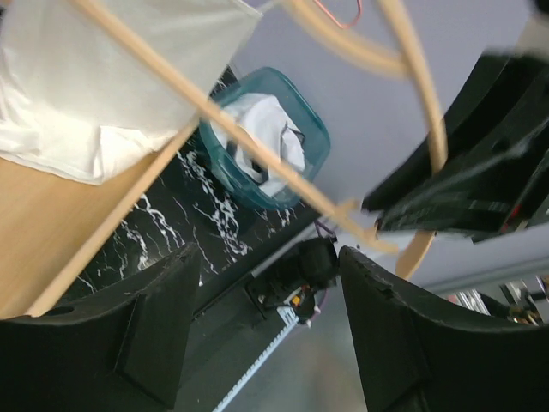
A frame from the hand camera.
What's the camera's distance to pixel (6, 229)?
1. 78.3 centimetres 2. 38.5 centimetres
2.

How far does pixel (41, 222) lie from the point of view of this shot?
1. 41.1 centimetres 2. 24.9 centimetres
1.

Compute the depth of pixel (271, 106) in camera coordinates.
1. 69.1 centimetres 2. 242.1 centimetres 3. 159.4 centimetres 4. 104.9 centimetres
1.

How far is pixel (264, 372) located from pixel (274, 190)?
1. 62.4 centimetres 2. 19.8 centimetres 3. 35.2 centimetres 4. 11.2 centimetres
3.

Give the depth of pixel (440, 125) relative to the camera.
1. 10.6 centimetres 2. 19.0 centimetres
2.

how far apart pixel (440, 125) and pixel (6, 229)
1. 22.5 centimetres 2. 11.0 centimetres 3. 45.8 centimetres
3.

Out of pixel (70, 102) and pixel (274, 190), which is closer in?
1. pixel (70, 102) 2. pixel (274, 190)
1.

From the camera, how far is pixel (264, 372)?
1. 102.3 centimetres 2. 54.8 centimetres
2.

